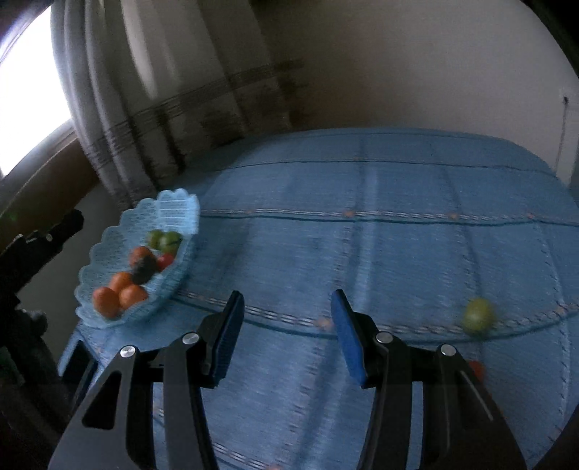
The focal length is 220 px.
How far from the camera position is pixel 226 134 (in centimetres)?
56.9

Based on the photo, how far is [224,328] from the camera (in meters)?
0.084

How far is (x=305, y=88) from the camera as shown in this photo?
0.925 metres

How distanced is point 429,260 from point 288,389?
0.548ft

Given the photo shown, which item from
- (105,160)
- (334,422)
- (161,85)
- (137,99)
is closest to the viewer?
(334,422)

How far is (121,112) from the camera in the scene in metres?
0.258

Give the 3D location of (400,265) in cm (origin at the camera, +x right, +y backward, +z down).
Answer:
(10.4, -18.5, 2.5)

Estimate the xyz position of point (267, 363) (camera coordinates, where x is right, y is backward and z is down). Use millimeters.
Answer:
(-16, -156, 99)

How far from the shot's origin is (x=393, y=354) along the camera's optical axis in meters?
0.064

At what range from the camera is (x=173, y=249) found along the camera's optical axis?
24.6 centimetres

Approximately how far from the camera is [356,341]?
0.075 m

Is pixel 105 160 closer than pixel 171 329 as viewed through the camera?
No

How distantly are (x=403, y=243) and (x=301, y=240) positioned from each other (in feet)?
0.349

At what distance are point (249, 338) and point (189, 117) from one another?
0.515 meters

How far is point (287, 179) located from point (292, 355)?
24.2cm

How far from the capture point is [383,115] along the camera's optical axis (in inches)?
35.09

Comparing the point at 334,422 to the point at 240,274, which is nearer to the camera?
the point at 334,422

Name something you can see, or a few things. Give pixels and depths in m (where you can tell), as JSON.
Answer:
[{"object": "loose green fruit", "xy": [478, 318]}, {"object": "blue bedspread", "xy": [362, 181], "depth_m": 0.281}]
